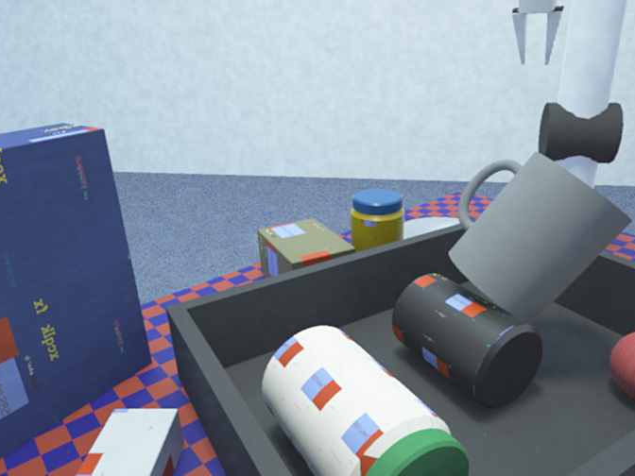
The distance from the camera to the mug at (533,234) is 14.8 inches.
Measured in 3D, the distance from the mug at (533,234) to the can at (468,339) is 3.7 inches.
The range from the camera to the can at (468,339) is 15.0 inches.
